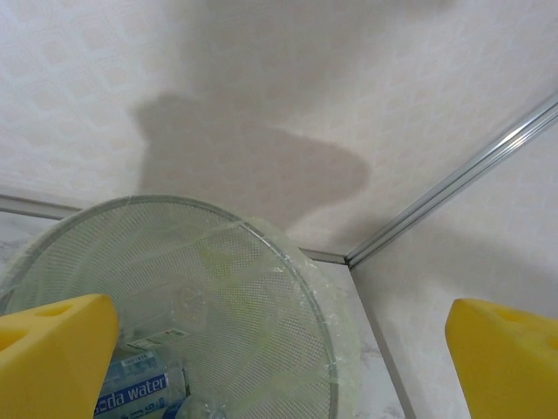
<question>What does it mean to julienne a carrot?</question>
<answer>Cut it into thin matchsticks</answer>
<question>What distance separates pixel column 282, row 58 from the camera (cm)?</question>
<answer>44.3 cm</answer>
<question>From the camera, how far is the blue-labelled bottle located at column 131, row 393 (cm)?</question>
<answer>34.9 cm</answer>
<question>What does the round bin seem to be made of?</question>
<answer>Metal mesh</answer>
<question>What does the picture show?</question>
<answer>A yellow-fingered gripper is above a round mesh bin with a clear liner and a soda water bottle inside, in a corner with pale patterned walls.</answer>
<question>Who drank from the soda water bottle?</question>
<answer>I can't tell from the photo who drank from it, or whether anyone did.</answer>
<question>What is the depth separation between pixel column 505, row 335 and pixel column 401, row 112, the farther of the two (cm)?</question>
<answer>49.8 cm</answer>
